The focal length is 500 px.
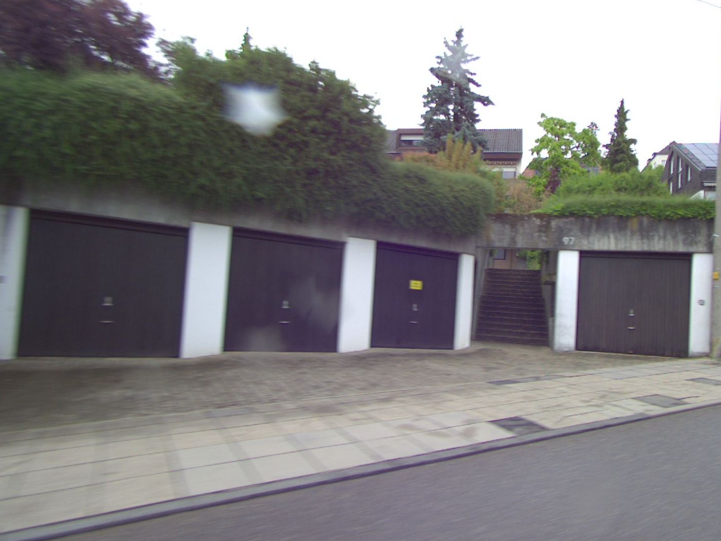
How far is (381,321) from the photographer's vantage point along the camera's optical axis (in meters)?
11.5

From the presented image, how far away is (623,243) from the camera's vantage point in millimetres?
11243

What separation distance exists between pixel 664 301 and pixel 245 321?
9435mm

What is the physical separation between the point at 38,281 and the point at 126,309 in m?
1.36

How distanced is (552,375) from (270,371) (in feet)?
15.1

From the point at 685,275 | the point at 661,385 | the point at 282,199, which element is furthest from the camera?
the point at 685,275

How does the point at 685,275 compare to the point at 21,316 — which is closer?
the point at 21,316

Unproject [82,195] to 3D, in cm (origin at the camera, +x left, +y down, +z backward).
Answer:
(466, -120, -887)

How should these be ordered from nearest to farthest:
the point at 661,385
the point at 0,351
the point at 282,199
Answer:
the point at 661,385 → the point at 0,351 → the point at 282,199

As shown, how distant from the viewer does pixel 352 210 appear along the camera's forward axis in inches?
420

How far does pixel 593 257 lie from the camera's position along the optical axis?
38.3ft

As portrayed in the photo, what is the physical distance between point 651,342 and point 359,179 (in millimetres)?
7647

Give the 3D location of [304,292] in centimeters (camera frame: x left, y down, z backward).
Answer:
(118, 45, -1073)

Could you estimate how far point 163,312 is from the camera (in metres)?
9.57

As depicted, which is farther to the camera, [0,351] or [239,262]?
[239,262]

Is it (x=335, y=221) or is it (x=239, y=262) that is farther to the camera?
(x=335, y=221)

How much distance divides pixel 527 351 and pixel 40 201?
9.95 meters

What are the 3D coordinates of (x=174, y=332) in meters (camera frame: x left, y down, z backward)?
(3.47, 1.13, -9.66)

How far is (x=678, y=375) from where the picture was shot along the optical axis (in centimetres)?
784

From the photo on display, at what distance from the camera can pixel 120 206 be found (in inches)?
360

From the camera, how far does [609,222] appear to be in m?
11.4

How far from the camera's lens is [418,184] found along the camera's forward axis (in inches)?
443

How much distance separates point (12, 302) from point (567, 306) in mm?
11048
